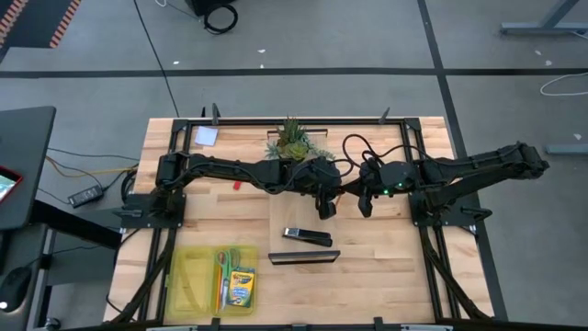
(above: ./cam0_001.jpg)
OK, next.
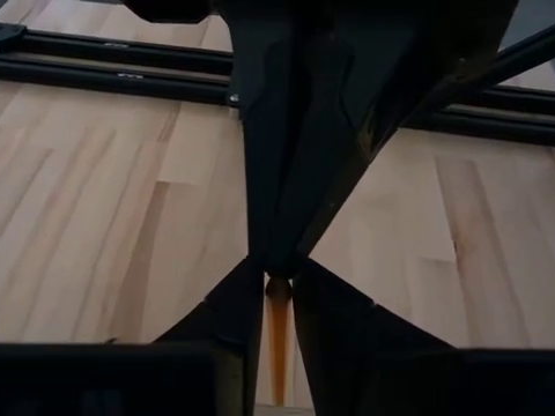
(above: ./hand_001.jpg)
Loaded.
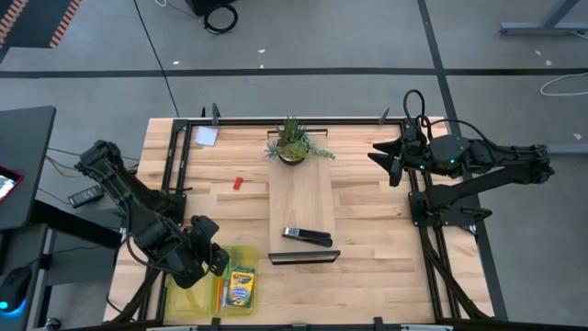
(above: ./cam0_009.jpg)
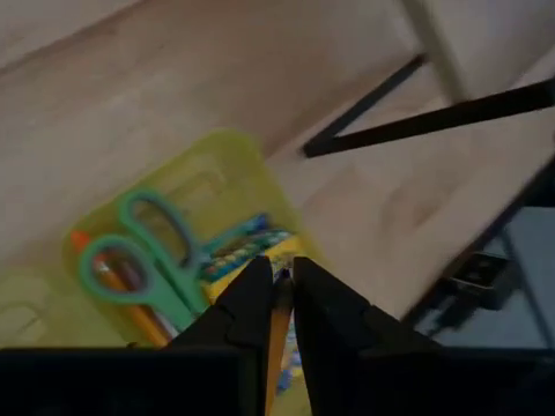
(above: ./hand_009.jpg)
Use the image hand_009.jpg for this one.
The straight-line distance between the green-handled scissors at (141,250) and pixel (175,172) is 62 millimetres.
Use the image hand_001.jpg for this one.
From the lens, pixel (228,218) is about 325 millimetres away.
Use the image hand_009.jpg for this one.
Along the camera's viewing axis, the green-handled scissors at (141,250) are 230 millimetres out.
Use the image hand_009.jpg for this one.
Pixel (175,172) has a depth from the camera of 262 millimetres.
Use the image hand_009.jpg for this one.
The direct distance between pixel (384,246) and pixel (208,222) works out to 172 millimetres.
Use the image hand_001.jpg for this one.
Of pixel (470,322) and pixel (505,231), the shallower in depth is pixel (470,322).
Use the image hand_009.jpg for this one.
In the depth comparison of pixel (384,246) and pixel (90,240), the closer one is pixel (90,240).
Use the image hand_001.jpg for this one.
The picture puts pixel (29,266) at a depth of 273 millimetres.
